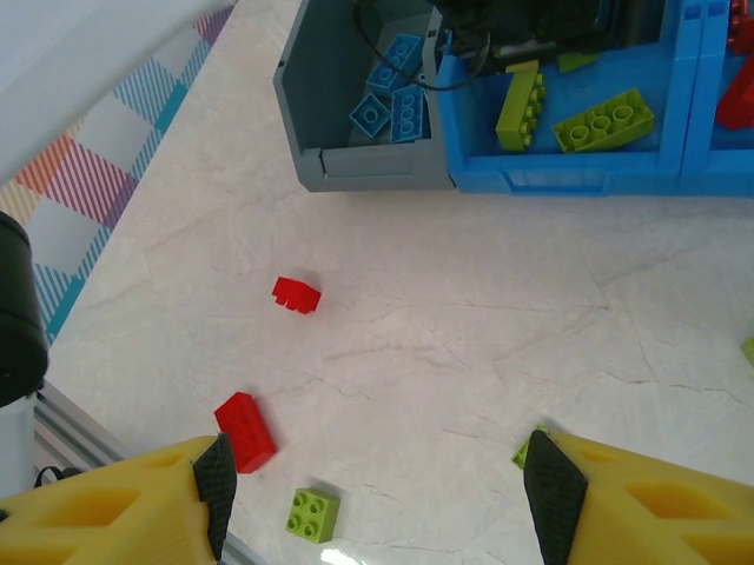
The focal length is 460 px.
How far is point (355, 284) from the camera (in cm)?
42.9
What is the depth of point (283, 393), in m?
0.423
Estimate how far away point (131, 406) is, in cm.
50.7
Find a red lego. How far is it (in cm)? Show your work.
Location: (245, 431)
Endpoints: (231, 395), (261, 466)
Size in the image = √((261 - 231)² + (466 - 395)²) = 77 px
Physical size ≈ 6.7 cm
Depth = focal length · physical size / size in the image = 460 · 6.7 / 77 = 40.0 cm
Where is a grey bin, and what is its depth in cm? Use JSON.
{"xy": [354, 165], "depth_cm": 40.3}
